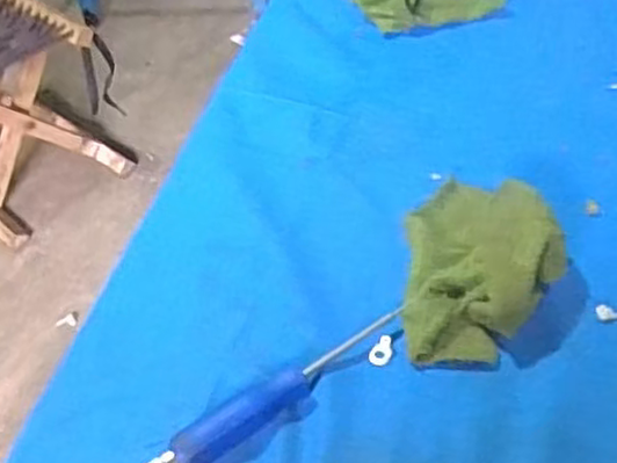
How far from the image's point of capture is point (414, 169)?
1.785ft

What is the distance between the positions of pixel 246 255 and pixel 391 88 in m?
0.193

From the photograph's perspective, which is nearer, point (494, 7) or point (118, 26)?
point (494, 7)

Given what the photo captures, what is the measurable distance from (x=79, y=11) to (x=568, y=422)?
66.15 inches

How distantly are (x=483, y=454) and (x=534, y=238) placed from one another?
116mm

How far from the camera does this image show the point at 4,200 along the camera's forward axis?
4.655 feet

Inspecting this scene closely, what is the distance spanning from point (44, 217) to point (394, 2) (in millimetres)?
943

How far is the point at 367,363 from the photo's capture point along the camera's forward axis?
43.9 centimetres

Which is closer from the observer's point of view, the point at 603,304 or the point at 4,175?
the point at 603,304

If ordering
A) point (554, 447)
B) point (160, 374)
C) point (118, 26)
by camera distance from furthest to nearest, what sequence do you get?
point (118, 26) > point (160, 374) > point (554, 447)

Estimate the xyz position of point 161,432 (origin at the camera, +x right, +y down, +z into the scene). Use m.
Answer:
(-0.075, 0.102, 0.420)

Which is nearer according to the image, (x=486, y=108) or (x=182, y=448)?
(x=182, y=448)

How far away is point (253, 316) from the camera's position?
465 mm

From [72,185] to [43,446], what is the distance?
1.180 m

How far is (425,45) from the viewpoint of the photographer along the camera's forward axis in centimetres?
64.5

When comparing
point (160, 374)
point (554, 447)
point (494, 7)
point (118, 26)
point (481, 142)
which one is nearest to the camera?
point (554, 447)

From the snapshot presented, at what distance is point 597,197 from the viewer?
513 mm

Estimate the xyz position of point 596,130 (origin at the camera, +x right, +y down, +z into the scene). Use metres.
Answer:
(0.192, -0.067, 0.556)

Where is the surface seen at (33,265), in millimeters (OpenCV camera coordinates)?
(-458, 56, 1361)

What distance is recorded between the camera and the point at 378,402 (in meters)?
0.424

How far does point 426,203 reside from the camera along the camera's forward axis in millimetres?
512

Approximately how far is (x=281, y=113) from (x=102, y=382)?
24.1 centimetres

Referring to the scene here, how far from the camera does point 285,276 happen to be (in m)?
0.481
